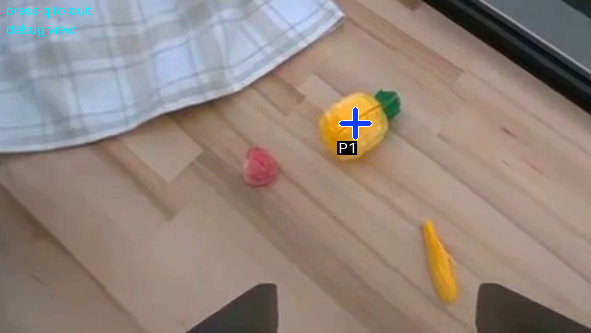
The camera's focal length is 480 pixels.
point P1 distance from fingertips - 28.0 cm
